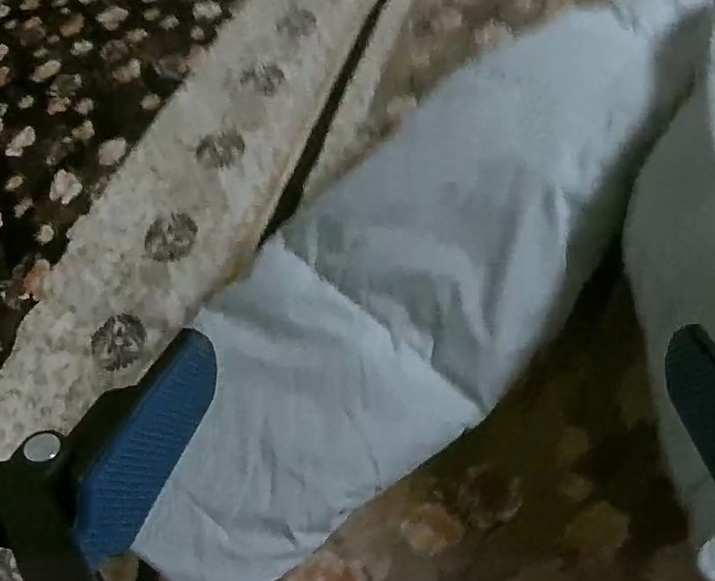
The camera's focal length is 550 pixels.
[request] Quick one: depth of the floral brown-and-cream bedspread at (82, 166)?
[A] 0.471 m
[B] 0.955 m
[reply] A
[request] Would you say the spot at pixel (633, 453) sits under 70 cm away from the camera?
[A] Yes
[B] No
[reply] A
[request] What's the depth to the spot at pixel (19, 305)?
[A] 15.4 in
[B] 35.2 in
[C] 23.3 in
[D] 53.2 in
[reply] A
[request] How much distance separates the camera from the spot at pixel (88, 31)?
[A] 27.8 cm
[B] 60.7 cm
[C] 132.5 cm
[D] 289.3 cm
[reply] B
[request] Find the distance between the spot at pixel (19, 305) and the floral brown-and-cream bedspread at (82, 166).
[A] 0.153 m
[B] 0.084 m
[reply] A
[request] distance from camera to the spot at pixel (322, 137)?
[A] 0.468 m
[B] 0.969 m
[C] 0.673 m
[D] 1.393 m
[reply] A
